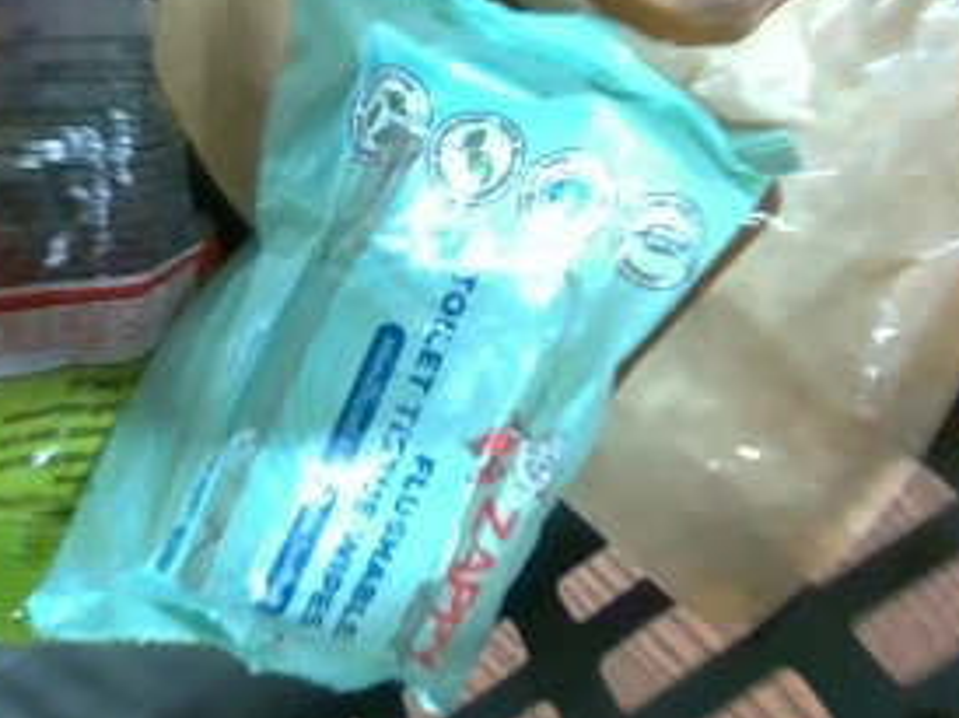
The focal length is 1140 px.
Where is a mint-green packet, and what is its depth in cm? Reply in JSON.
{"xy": [505, 201], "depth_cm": 16.6}
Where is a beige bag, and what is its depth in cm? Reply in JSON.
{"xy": [785, 394], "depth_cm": 18.9}
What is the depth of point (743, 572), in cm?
18.2
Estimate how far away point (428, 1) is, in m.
0.16
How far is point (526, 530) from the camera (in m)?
0.18
